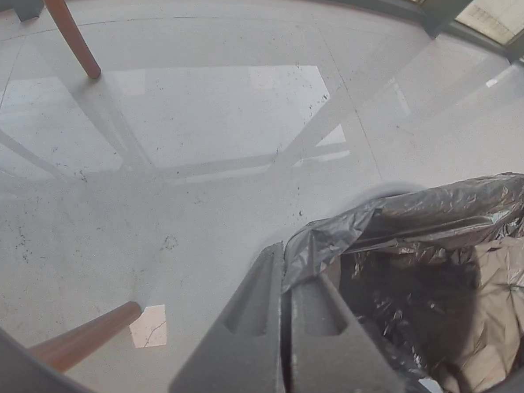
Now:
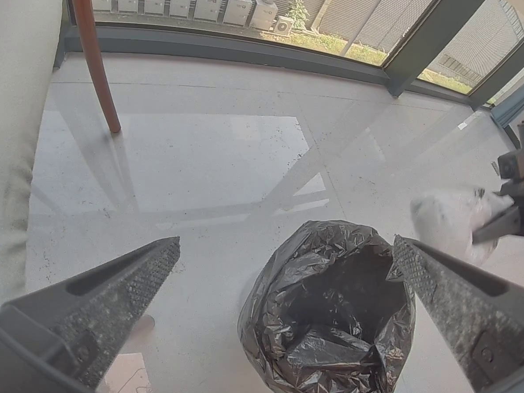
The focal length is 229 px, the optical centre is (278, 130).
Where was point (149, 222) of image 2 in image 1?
[135, 184]
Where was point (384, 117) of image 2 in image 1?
[421, 59]
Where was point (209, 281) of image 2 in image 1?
[210, 256]
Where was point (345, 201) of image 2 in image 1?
[380, 154]
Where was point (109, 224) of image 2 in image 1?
[88, 188]
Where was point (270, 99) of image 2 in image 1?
[287, 30]
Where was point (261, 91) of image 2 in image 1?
[276, 21]
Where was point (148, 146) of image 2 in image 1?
[135, 90]
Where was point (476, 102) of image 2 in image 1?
[513, 55]
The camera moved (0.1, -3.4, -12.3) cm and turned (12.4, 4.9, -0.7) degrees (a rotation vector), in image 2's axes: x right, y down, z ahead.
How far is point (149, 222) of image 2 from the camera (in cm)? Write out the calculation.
Match in image 1: (135, 184)
Lens distortion: too large to triangulate
Estimated depth ≈ 40.8 cm
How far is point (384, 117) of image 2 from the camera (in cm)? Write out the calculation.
Match in image 1: (421, 59)
Lens distortion: too large to triangulate
Estimated depth ≈ 98.0 cm
